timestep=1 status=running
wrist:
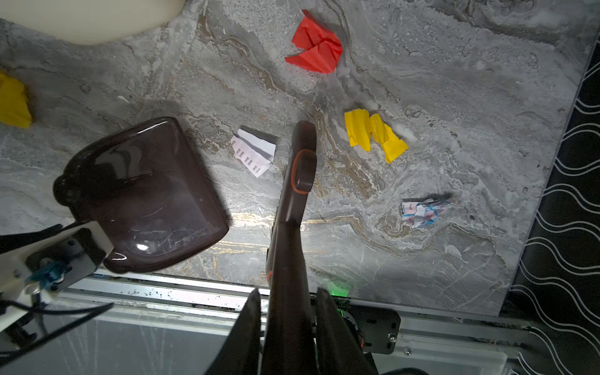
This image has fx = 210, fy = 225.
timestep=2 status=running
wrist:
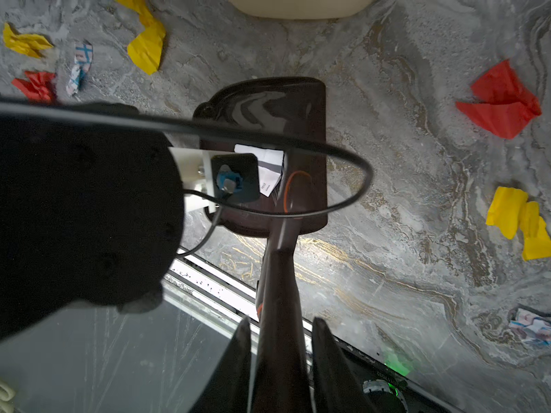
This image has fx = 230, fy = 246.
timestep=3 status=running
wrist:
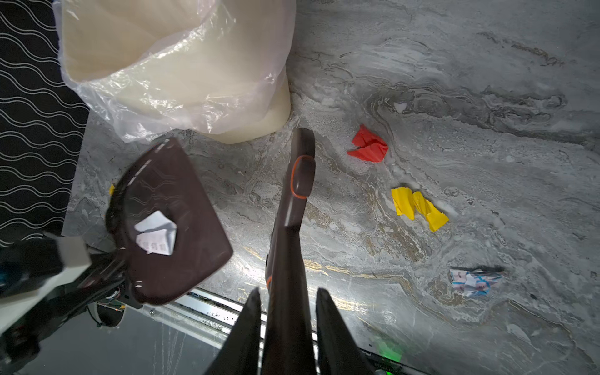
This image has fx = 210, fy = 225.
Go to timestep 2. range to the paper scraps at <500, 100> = 9.0 inches
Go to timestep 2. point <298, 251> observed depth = 12.4 inches
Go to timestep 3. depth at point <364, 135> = 15.3 inches
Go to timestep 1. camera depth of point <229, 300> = 13.2 inches
